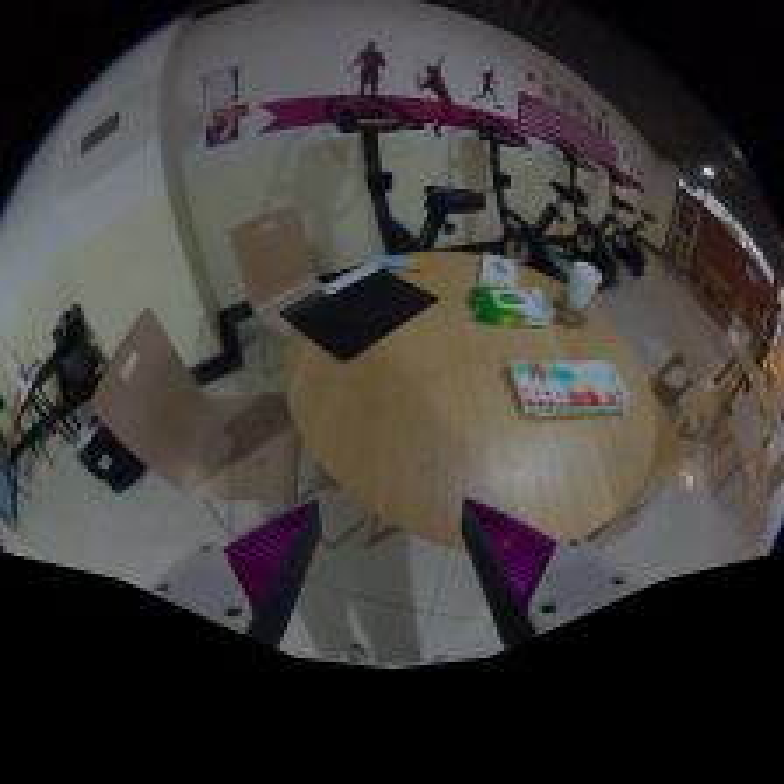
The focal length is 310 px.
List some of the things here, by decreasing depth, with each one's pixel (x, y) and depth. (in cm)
1. black exercise bike: [586, 243]; 262.1 cm
2. black exercise bike: [526, 243]; 196.4 cm
3. wooden chair: [271, 250]; 118.4 cm
4. wooden chair: [229, 449]; 80.7 cm
5. green wipes package: [491, 306]; 67.2 cm
6. black mat: [351, 320]; 65.5 cm
7. cup with white lid: [586, 278]; 62.0 cm

